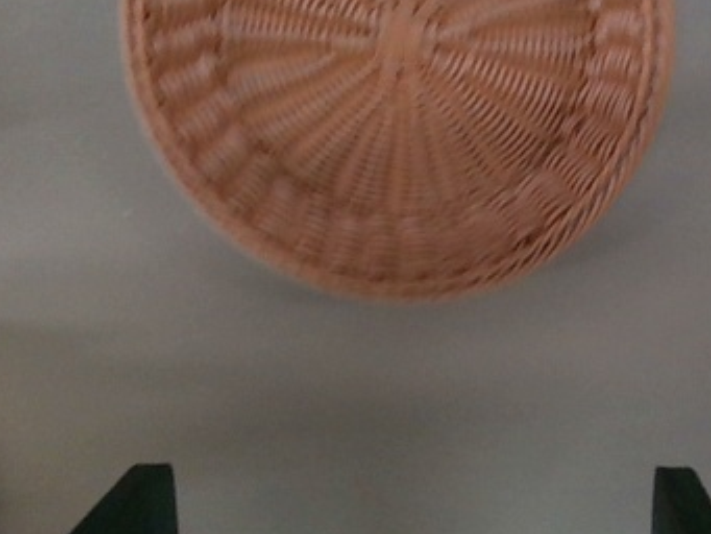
- I want to know how far the spot at pixel [605, 476] is from the camera. Give it in mm. Number only.
= 570
- Is the spot at pixel [65, 359] at a shallower depth than the spot at pixel [684, 222]?
= No
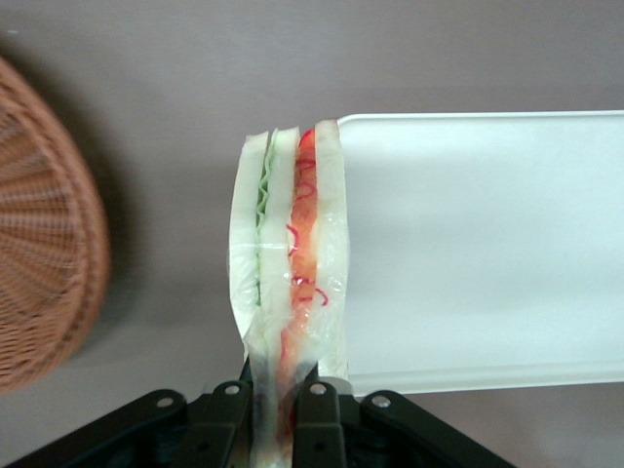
- I want to know how far the spot at pixel [143, 57] is from the camera. Give it in mm. Number only.
= 275
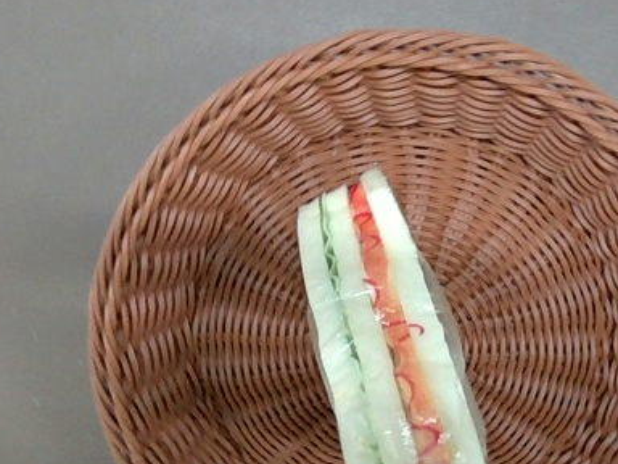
- I want to know how far the spot at pixel [240, 289] is from the camera. Give it in mm. Number only.
= 327
